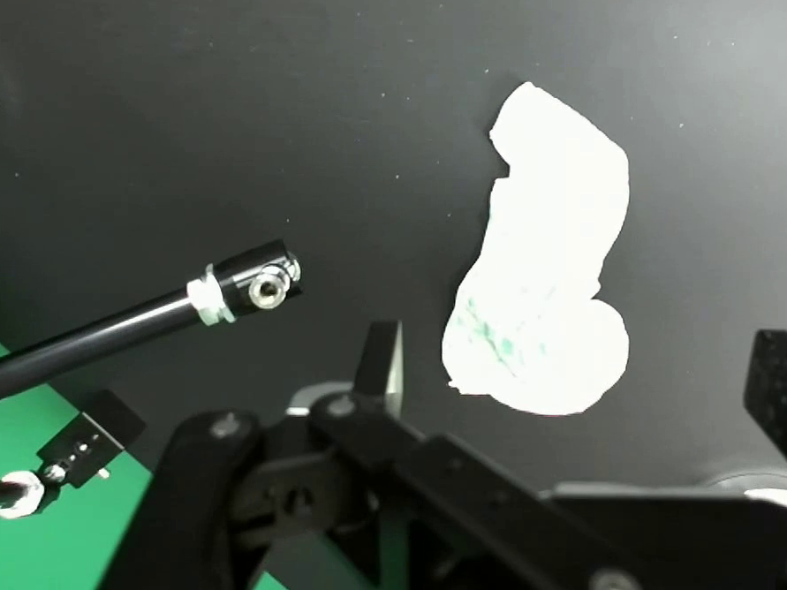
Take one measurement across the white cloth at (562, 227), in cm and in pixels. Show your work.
Real span ≈ 22.7 cm
Endpoints: (521, 410), (587, 119)
Apparent span = √((587 − 521)² + (410 − 119)²) = 298 px
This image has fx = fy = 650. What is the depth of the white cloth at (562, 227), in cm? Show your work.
Depth = focal length × real span / apparent span = 650 × 22.7 / 298 = 49.5 cm
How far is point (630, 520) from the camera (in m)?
0.091
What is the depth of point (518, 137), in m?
0.441
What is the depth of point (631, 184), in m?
0.449
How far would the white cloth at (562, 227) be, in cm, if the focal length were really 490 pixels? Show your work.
Depth = focal length × real span / apparent span = 490 × 22.7 / 298 = 37.3 cm
